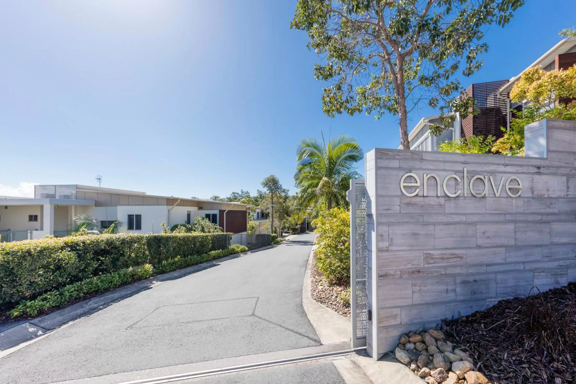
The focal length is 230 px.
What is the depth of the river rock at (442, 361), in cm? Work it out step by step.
Edge pixels: (434, 354), (449, 368)
True size: about 25.1 cm
Apparent size = sqrt((449 - 434)^2 + (368 - 354)^2) = 21 px
Distance from the camera = focal length * true size / apparent size = 230 * 25.1 / 21 = 274.9 cm
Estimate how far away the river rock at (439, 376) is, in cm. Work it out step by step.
Edge pixels: (431, 376), (444, 369)
True size: about 16.6 cm
Apparent size = sqrt((444 - 431)^2 + (376 - 369)^2) = 15 px
Distance from the camera = focal length * true size / apparent size = 230 * 16.6 / 15 = 254.5 cm
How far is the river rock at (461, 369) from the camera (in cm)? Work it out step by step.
Edge pixels: (455, 373), (468, 361)
True size: about 19.7 cm
Apparent size = sqrt((468 - 455)^2 + (373 - 361)^2) = 18 px
Distance from the camera = focal length * true size / apparent size = 230 * 19.7 / 18 = 251.7 cm
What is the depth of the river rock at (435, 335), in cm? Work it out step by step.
Edge pixels: (427, 332), (444, 336)
True size: about 25.2 cm
Apparent size = sqrt((444 - 427)^2 + (336 - 332)^2) = 17 px
Distance from the camera = focal length * true size / apparent size = 230 * 25.2 / 17 = 340.9 cm
